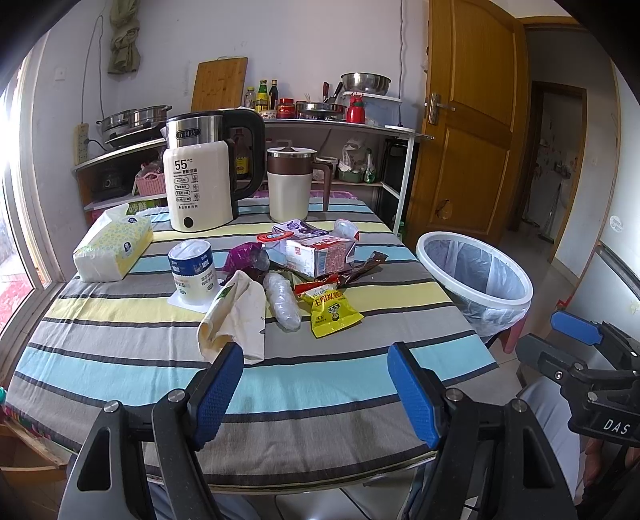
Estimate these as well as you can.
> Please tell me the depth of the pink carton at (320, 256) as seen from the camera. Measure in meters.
Around 0.263 meters.
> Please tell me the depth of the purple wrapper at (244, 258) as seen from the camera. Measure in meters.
Around 0.267 meters.
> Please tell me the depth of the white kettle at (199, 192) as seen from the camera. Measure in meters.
Around 0.371 meters.
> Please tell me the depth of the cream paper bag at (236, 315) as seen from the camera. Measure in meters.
Around 0.220 meters.
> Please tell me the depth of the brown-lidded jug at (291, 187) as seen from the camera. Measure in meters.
Around 0.403 meters.
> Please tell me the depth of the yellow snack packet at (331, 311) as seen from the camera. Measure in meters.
Around 0.238 meters.
